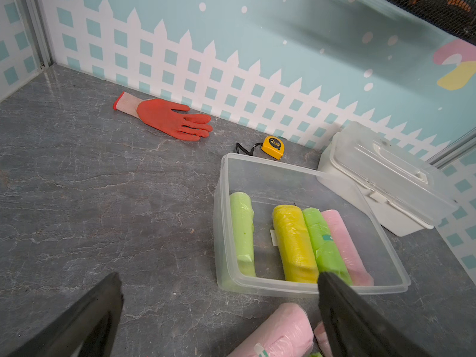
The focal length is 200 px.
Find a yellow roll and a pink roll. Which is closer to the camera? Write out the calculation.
Yellow roll: at (295, 246), depth ≈ 32.7 cm
Pink roll: at (283, 336), depth ≈ 24.2 cm
Comparison: 24.2 < 32.7
Closer to the camera: pink roll
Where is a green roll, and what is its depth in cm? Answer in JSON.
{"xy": [326, 253], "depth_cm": 33.8}
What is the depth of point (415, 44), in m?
0.463
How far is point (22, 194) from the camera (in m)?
0.290
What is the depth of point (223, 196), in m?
0.287
